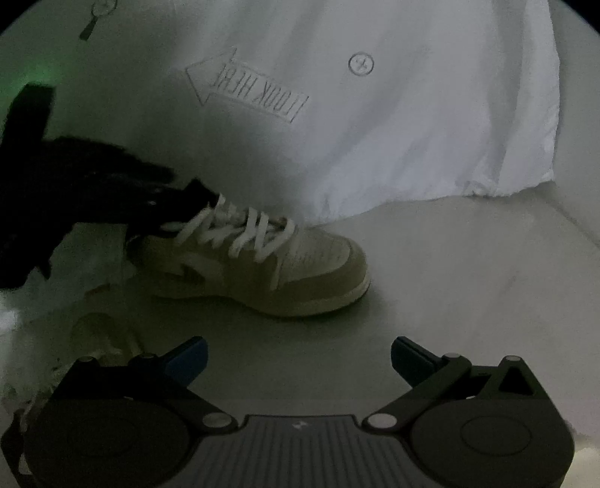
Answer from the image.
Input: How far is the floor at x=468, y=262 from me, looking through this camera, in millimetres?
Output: 267 millimetres
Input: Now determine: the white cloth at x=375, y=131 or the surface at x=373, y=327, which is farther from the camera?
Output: The white cloth at x=375, y=131
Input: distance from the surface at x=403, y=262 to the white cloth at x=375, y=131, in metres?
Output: 0.157 metres
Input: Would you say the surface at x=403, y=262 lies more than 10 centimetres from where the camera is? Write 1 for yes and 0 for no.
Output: 1
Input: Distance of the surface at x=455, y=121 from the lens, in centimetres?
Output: 28.4 centimetres
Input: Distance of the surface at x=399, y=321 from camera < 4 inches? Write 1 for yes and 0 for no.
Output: 0
